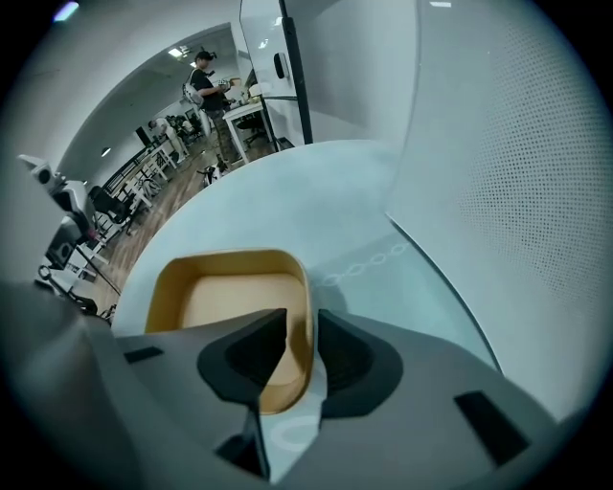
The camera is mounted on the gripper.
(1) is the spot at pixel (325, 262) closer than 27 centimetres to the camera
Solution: yes
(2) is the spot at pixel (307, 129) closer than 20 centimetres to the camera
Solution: no
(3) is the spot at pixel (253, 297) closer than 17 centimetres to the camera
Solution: yes
